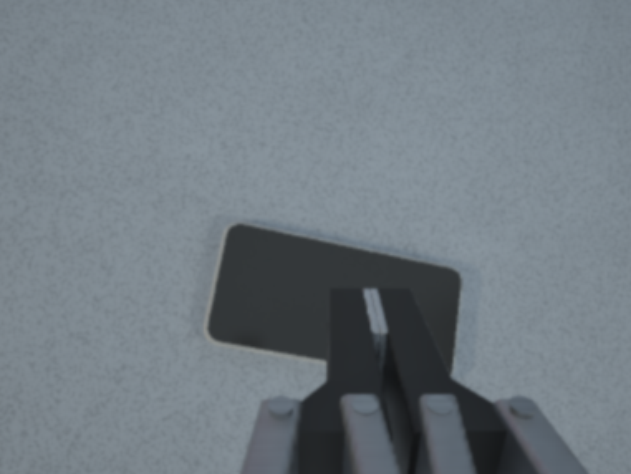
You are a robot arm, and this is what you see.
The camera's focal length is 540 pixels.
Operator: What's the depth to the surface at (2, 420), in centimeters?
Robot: That's 27.3 centimeters.
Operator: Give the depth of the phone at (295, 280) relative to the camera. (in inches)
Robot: Close to 12.3 inches.
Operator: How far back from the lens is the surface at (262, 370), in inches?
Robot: It's 12.0 inches away.
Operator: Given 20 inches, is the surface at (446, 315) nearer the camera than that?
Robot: yes
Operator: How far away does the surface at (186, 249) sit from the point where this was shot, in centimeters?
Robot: Close to 31.1 centimeters.
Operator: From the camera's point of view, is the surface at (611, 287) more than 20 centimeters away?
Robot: yes
